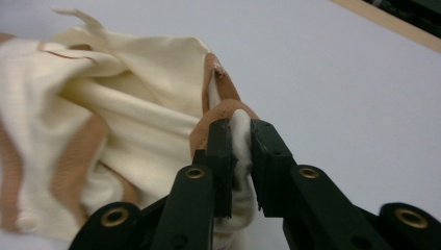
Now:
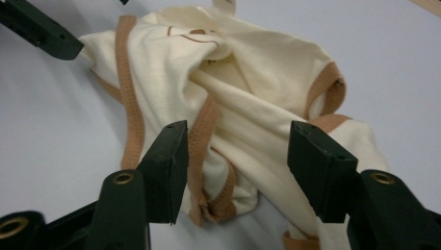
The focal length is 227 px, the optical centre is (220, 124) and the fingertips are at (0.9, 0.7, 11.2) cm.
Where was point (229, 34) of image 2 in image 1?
[116, 49]
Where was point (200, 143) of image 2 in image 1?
[74, 172]
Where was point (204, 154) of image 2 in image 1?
[80, 183]
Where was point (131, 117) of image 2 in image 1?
[3, 147]
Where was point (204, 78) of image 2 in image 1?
[93, 98]
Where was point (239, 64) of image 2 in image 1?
[140, 79]
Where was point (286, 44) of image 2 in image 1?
[167, 47]
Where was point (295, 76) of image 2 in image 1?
[194, 80]
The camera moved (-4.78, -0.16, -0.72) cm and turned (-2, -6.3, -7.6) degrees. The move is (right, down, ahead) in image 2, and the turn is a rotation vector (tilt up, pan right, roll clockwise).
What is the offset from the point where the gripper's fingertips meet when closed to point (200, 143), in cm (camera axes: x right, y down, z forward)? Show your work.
In image 1: (74, 172)
Lens distortion: small
Without the rotation = (74, 172) rotated by (2, 6.3, 7.6) degrees = (104, 144)
Disparity in x = 104 - 200 = -96 px
Pixels from centre = 104 - 220 = -116 px
Depth = (focal length · move right - pixels from centre · move ahead) / disparity = (227 · (-4.78) - (-116) · (-0.72)) / (-96) = (-1085.06 - 83.52) / (-96) = -1168.58 / (-96) = 12.2 cm
Right of the camera = (x - centre x) · depth / focal length = (200 - 220) · 12.2 / 227 = -1.1 cm
Down from the camera = (y - centre y) · depth / focal length = (143 - 124) · 12.2 / 227 = 1.0 cm
From the fingertips = (right, down, depth) - fingertips = (-1.1, 1.0, 12.2) - (0.9, 0.7, 11.2) = (-2.0, 0.3, 1.0) cm
Would the fingertips close on that exact spot? maybe
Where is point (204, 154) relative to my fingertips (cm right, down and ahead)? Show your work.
In image 1: (80, 183)
Lens distortion: small
Without the rotation = (80, 183) rotated by (2, 6.3, 7.6) degrees = (108, 155)
Disparity in x = 108 - 204 = -96 px
Pixels from centre = 108 - 220 = -112 px
Depth = (focal length · move right - pixels from centre · move ahead) / disparity = (227 · (-4.78) - (-112) · (-0.72)) / (-96) = (-1085.06 - 80.64) / (-96) = -1165.7 / (-96) = 12.1 cm
Right of the camera = (x - centre x) · depth / focal length = (204 - 220) · 12.1 / 227 = -0.9 cm
Down from the camera = (y - centre y) · depth / focal length = (154 - 124) · 12.1 / 227 = 1.6 cm
From the fingertips = (right, down, depth) - fingertips = (-0.9, 1.6, 12.1) - (0.9, 0.7, 11.2) = (-1.8, 0.9, 0.9) cm
Would the fingertips close on that exact spot? maybe
